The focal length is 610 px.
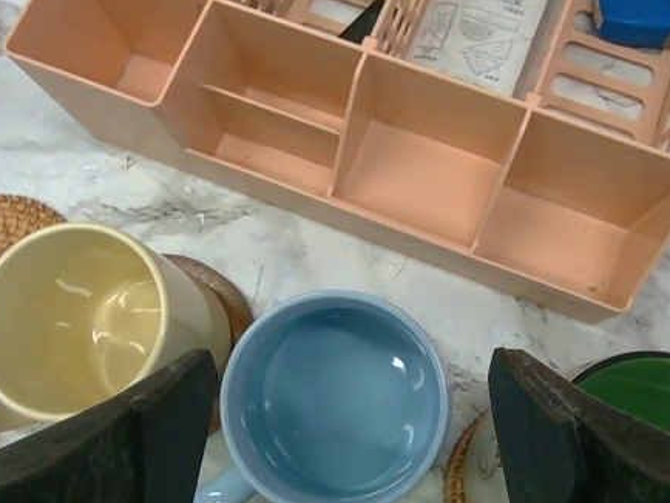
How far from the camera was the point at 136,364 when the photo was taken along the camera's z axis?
1.086 feet

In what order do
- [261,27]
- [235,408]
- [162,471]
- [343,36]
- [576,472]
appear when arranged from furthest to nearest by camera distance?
[343,36] > [261,27] > [235,408] > [162,471] > [576,472]

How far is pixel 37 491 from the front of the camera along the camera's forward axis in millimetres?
72

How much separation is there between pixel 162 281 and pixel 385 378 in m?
0.13

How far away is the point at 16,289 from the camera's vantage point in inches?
10.48

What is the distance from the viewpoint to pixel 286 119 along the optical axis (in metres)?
0.32

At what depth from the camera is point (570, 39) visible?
37.1 cm

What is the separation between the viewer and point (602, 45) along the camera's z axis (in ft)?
1.22

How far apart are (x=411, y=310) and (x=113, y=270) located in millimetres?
158

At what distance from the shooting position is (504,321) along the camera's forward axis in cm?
33.5

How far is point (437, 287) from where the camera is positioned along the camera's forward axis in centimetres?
34.3

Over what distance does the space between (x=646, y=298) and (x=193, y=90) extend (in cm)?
27.0

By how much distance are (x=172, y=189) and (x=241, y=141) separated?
2.01 inches

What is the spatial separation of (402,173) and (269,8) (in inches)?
5.21

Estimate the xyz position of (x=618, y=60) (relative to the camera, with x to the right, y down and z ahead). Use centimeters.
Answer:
(17.5, -11.8, 36.9)

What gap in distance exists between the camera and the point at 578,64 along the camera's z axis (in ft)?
1.21

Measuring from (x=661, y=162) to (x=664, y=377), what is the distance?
0.335 feet

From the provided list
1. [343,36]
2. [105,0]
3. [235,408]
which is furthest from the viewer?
[343,36]

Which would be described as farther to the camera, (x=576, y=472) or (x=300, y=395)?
(x=300, y=395)

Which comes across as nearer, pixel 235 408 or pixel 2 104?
pixel 235 408

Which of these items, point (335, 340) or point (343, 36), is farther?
point (343, 36)

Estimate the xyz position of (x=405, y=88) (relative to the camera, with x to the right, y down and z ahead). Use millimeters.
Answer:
(35, -79, 301)

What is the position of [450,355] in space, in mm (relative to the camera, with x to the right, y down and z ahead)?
(64, 58, 332)
